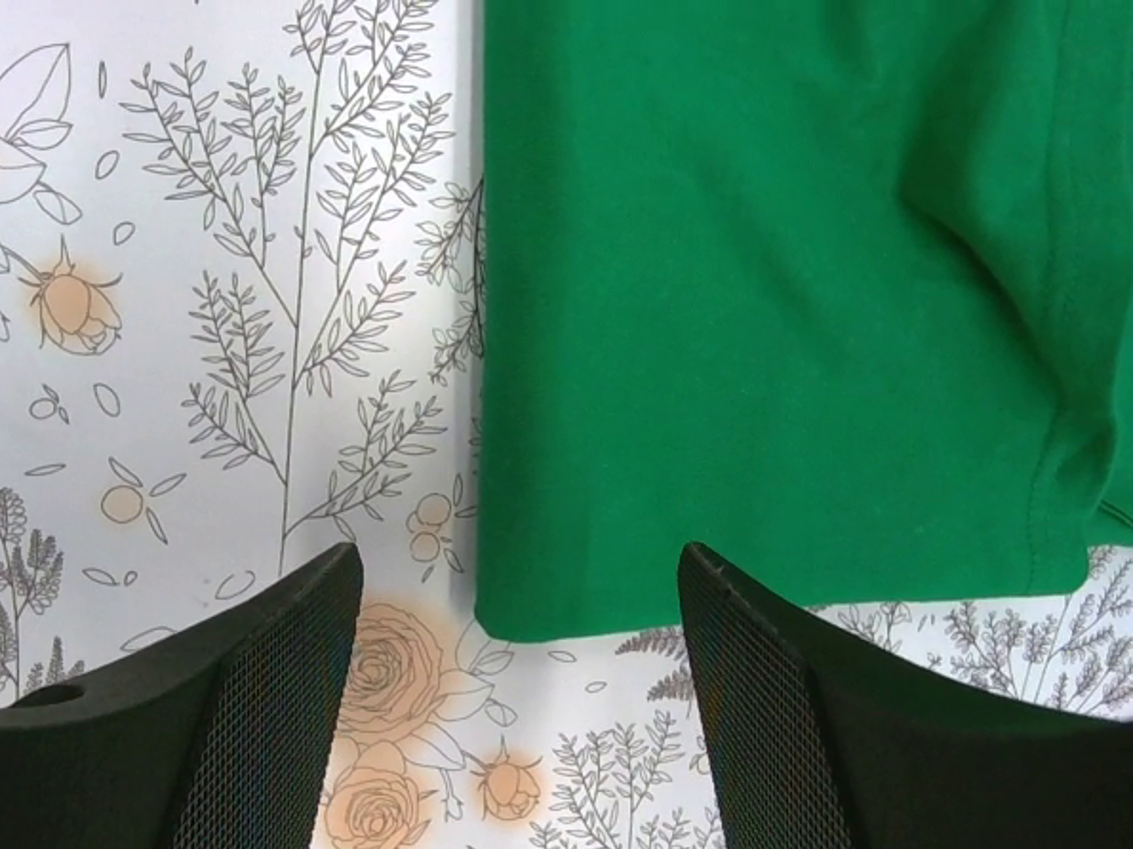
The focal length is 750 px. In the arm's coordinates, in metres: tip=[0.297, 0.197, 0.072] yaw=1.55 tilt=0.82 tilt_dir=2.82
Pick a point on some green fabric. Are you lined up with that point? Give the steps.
Green fabric: pixel (810, 242)
Where the gripper would land if it went straight down: (454, 515)
Offset right in the picture ~ 0.102 m
Offset up in the picture ~ 0.077 m
Picture right, in the arm's axes = (cos(yaw), sin(yaw)) = (cos(1.55), sin(1.55)) = (0.021, 1.000)
Picture up, in the arm's axes = (-sin(yaw), cos(yaw)) = (-1.000, 0.021)
Move = offset right * picture right + offset up * picture up = 0.102 * (0.021, 1.000) + 0.077 * (-1.000, 0.021) = (-0.075, 0.104) m
Target = tip + move = (0.297, 0.197) + (-0.075, 0.104) = (0.222, 0.301) m
Length of the move = sqrt((-0.075)**2 + 0.104**2) = 0.128 m
Lined up (within 0.02 m)? 0.128 >= 0.02, so no
